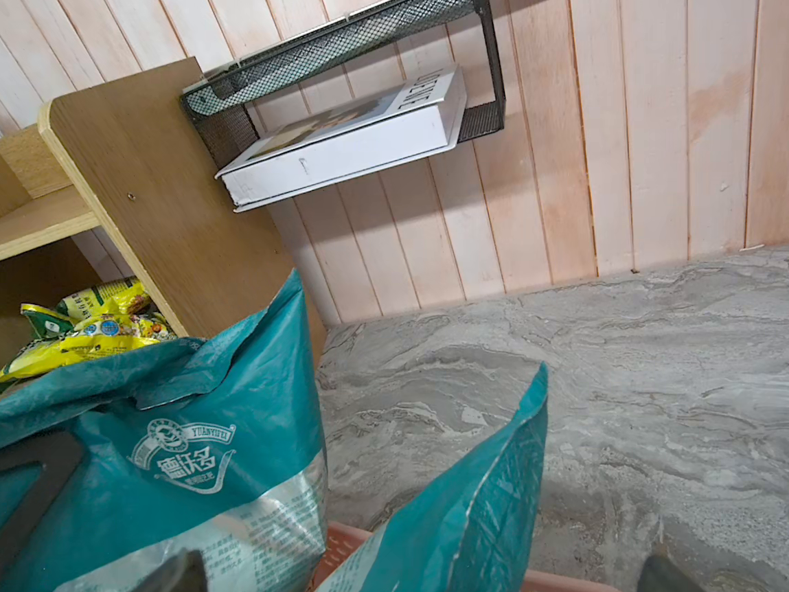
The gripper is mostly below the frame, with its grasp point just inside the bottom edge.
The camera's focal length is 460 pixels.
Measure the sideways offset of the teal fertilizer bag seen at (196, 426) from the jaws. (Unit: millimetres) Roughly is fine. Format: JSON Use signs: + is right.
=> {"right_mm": -105}
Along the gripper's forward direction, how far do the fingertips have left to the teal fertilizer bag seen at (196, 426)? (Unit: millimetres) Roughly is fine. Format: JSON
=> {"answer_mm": 108}
